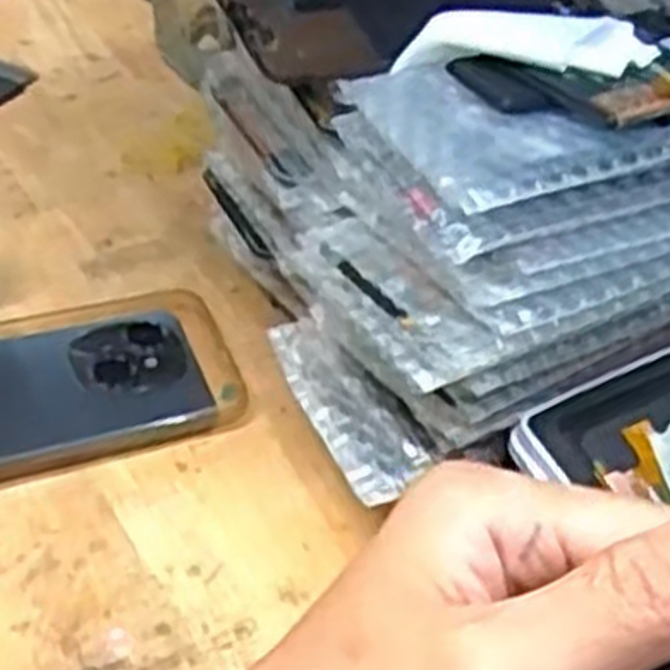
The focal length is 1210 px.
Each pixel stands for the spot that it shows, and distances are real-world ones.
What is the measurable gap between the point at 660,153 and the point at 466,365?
0.300 feet

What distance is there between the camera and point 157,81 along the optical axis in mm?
663

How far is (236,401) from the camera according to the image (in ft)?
1.578

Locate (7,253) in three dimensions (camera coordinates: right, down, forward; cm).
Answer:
(-14.6, -3.6, 54.9)

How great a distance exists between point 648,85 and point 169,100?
33.2 centimetres

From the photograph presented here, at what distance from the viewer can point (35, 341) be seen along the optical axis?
0.502 m

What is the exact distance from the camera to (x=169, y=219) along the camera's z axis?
0.578 m

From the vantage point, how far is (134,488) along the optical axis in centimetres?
45.1

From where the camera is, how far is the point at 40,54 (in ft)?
2.220

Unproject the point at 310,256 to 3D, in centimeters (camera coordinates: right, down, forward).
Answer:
(-0.8, -2.7, 42.0)

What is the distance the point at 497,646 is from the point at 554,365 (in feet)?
0.666

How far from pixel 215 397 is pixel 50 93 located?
0.249 metres

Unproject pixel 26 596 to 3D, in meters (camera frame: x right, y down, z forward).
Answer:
(-0.105, 0.089, 0.413)

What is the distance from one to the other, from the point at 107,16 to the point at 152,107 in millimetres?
95

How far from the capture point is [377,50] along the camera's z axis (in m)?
0.423

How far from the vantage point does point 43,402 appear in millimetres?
474

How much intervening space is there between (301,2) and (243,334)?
0.143 m

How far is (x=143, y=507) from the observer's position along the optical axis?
444 mm
